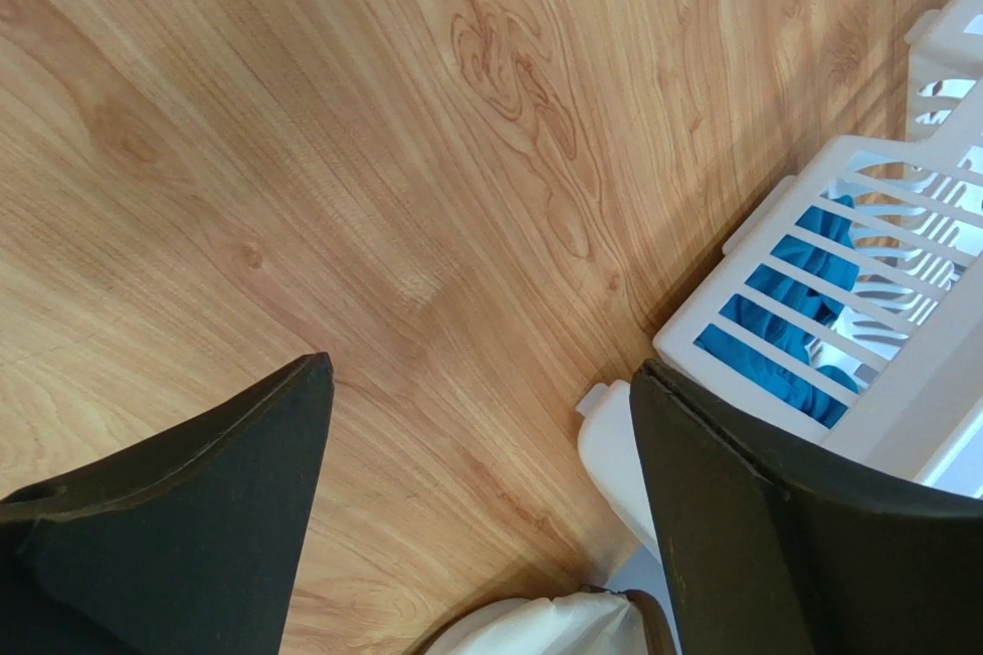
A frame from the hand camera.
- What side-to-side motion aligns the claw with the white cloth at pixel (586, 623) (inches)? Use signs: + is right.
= +2.6
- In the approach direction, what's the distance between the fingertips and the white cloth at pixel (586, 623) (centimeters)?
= 1.3
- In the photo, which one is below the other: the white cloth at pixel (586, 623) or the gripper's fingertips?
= the white cloth at pixel (586, 623)
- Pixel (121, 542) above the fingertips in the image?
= no
